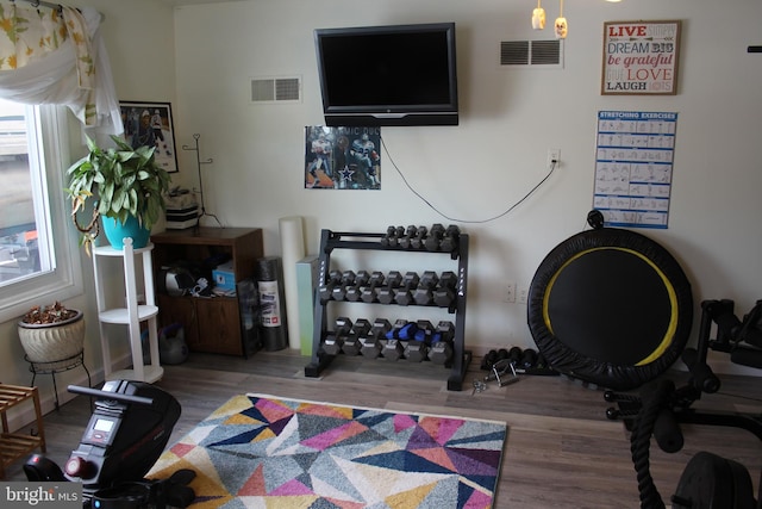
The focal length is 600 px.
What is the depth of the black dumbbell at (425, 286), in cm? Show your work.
Edges: (429, 270), (420, 305)
Real size ≈ 21.2 cm
Size in pixels = √((429 − 420)² + (305 − 270)²) = 36 px
Depth = focal length × real size / size in pixels = 600 × 21.2 / 36 = 353.3 cm
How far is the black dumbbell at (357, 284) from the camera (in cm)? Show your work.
Edges: (358, 271), (358, 301)
Real size ≈ 18.3 cm
Size in pixels = 301 − 271 = 30 px
Depth = focal length × real size / size in pixels = 600 × 18.3 / 30 = 366.0 cm
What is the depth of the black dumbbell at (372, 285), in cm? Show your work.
Edges: (376, 271), (366, 302)
Real size ≈ 20.0 cm
Size in pixels = √((376 − 366)² + (302 − 271)²) = 33 px
Depth = focal length × real size / size in pixels = 600 × 20.0 / 33 = 363.6 cm
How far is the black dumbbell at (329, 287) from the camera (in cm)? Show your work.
Edges: (330, 271), (330, 300)
Real size ≈ 18.0 cm
Size in pixels = 300 − 271 = 29 px
Depth = focal length × real size / size in pixels = 600 × 18.0 / 29 = 372.4 cm
